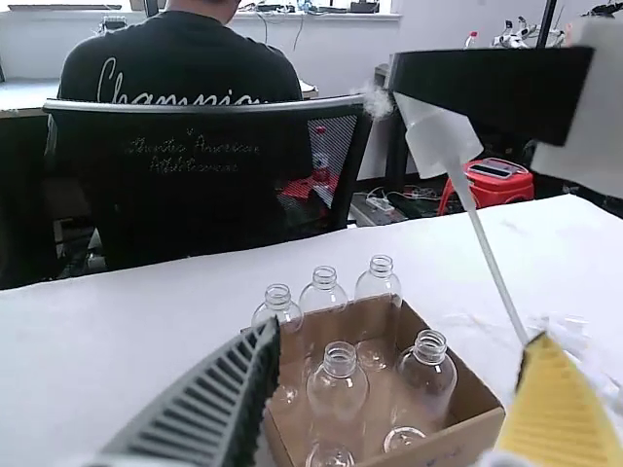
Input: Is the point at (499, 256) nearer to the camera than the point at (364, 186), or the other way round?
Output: Measured from the camera, the closer of the point at (364, 186) and the point at (499, 256) is the point at (499, 256).
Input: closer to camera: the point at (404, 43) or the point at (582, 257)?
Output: In this photo, of the point at (404, 43) and the point at (582, 257), the one closer to the camera is the point at (582, 257).
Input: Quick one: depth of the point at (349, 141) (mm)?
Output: The distance from the camera to the point at (349, 141) is 738 mm.
